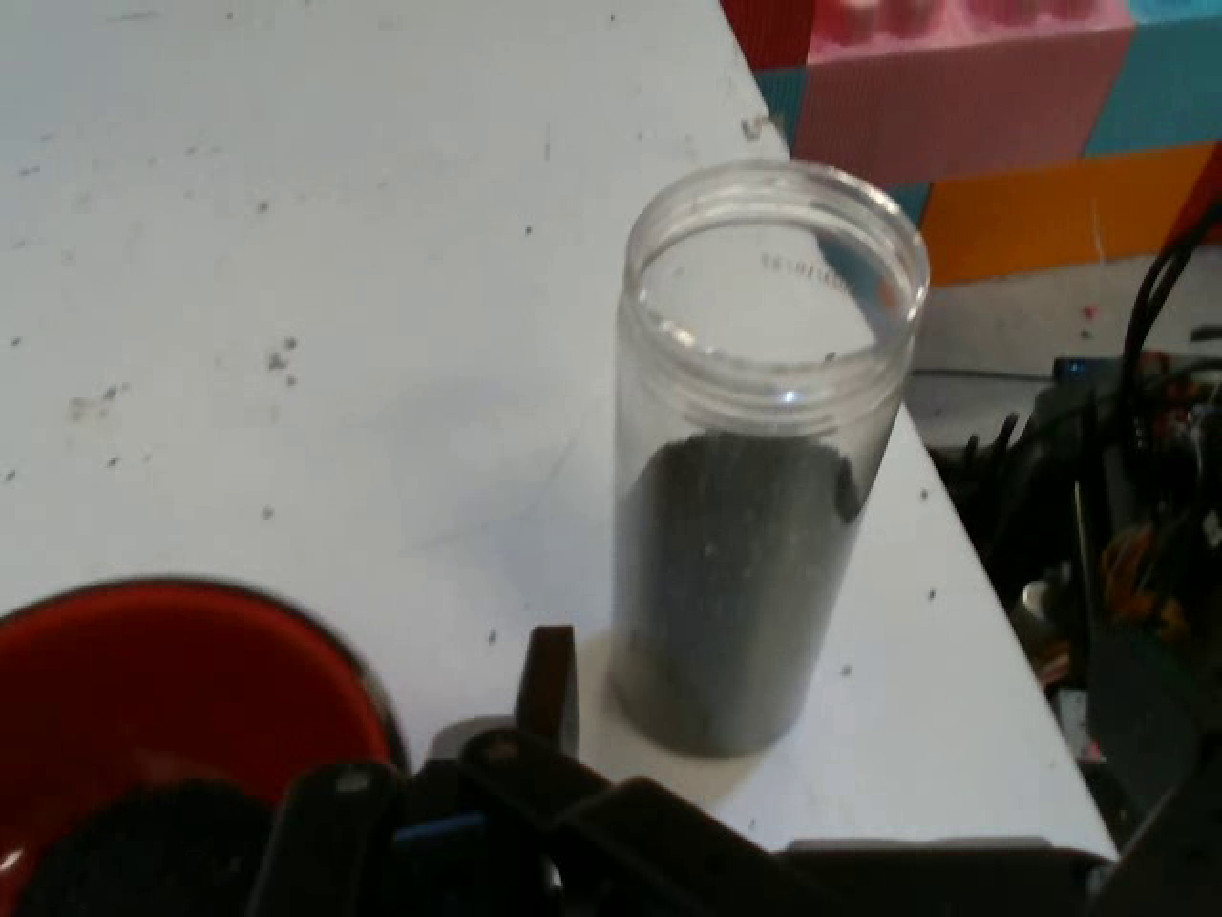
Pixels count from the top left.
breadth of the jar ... 2.3 inches
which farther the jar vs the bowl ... the bowl
